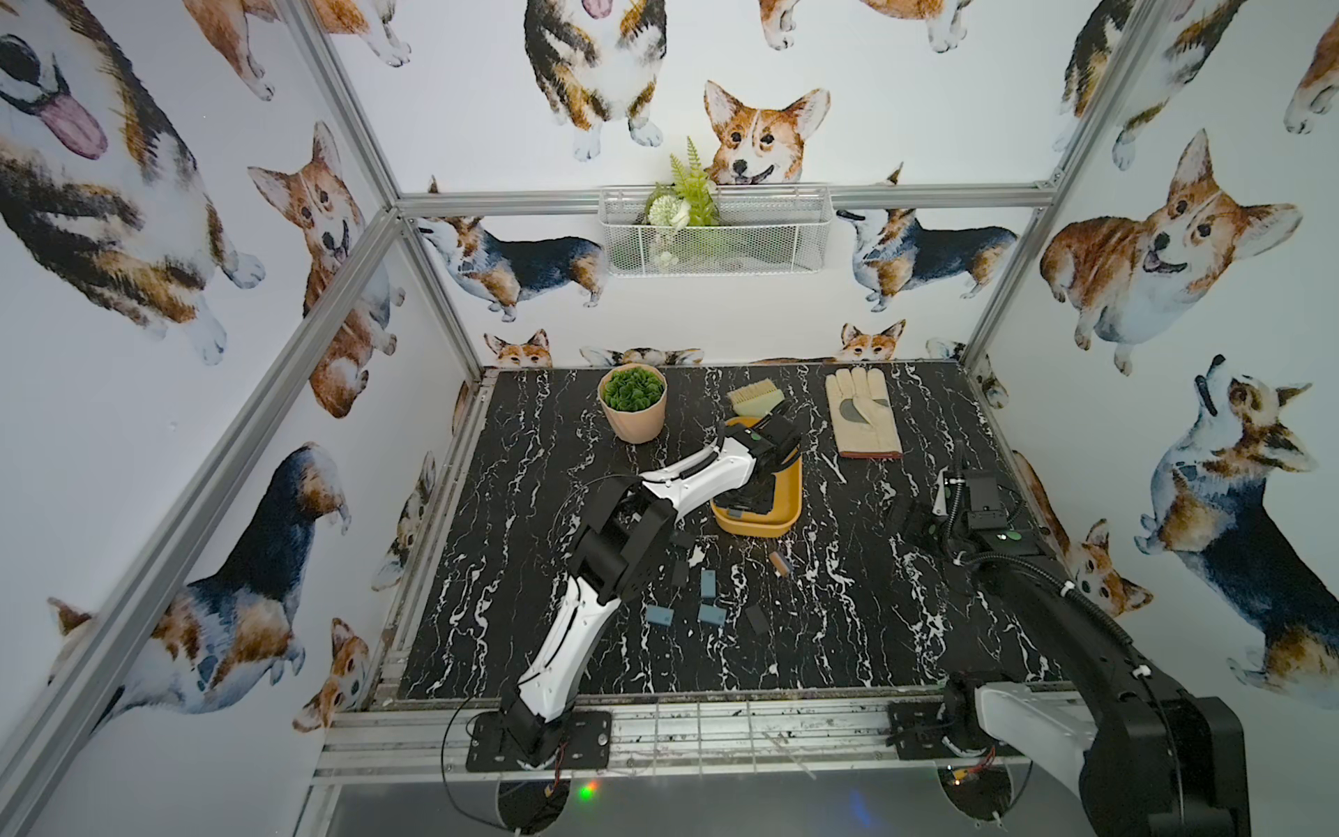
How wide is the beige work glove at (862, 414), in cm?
12.9
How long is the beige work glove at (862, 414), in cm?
24.1
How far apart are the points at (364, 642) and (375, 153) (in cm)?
80.4
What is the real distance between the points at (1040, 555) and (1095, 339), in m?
0.52
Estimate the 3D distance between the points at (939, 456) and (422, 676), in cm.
101.7
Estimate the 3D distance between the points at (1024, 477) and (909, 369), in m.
0.34
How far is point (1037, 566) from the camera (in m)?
0.55
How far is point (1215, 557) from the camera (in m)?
0.70
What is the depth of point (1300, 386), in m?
0.59
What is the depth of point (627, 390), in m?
1.04
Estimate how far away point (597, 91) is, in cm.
82.6
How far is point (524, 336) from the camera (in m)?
1.21
